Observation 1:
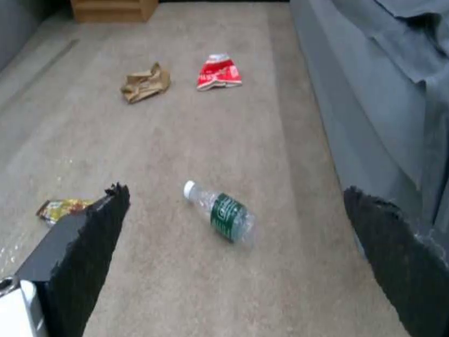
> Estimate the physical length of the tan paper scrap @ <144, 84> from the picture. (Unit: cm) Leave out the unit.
17.7
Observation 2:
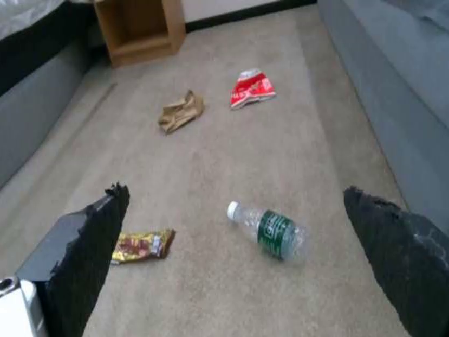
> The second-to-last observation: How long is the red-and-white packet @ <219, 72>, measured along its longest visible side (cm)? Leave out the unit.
14.7
